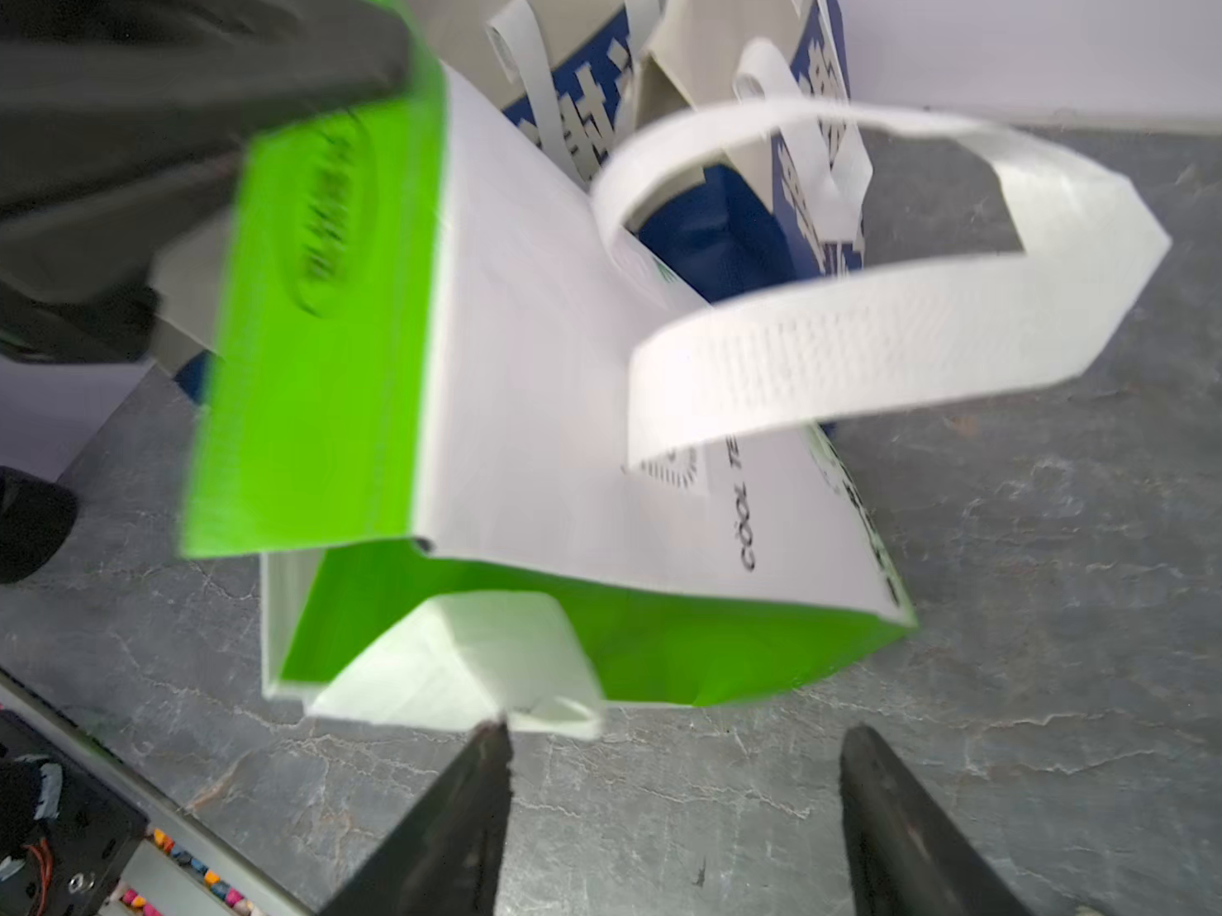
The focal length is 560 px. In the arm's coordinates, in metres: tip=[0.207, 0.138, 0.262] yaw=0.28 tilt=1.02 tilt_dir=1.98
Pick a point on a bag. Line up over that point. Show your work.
Bag: pixel (558, 396)
Spot straight below the gripper: (767, 793)
Error right in the picture ~ -0.018 m
Error up in the picture ~ 0.059 m
Picture right, in the arm's axes = (cos(yaw), sin(yaw)) = (cos(0.28), sin(0.28)) = (0.961, 0.276)
Picture up, in the arm's axes = (-sin(yaw), cos(yaw)) = (-0.276, 0.961)
Move = error right * picture right + error up * picture up = -0.018 * (0.961, 0.276) + 0.059 * (-0.276, 0.961) = (-0.034, 0.052) m
New position = tip + move = (0.207, 0.138) + (-0.034, 0.052) = (0.173, 0.190) m
Distance to move = sqrt((-0.034)**2 + 0.052**2) = 0.062 m
Lined up before the move (within 0.02 m)? 0.062 >= 0.02, so no
